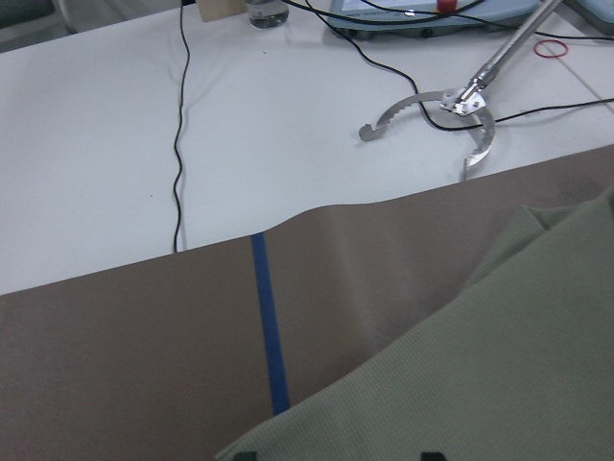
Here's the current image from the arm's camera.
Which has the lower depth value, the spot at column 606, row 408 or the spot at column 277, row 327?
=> the spot at column 606, row 408
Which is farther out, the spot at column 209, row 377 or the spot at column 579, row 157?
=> the spot at column 579, row 157
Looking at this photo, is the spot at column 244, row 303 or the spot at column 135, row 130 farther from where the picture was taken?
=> the spot at column 135, row 130
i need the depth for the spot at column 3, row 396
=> 28.4 centimetres
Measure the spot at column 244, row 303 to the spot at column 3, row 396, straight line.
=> 16.3 centimetres
